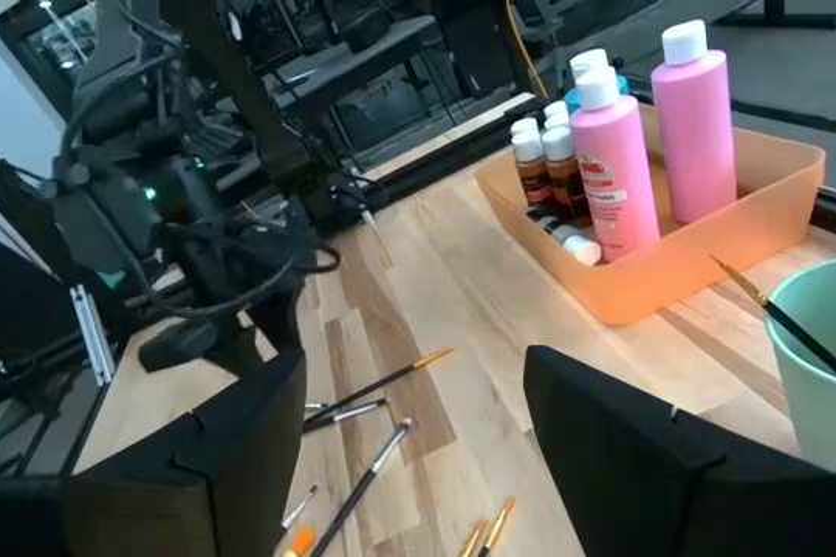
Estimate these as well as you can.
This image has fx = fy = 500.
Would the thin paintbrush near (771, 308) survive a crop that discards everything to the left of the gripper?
yes

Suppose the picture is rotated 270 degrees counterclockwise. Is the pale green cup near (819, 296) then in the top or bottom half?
bottom

